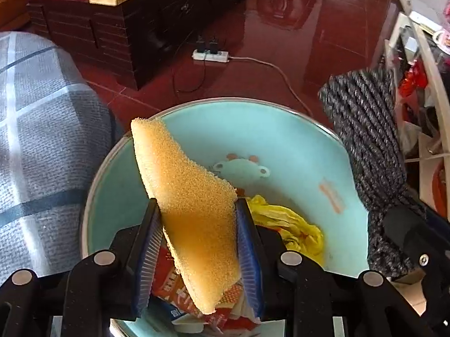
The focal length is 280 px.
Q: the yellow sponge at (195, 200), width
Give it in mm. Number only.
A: 33
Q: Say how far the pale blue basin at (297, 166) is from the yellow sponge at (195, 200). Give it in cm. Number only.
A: 17
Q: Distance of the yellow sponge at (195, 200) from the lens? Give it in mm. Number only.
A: 111
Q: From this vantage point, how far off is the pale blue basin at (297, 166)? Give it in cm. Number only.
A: 25
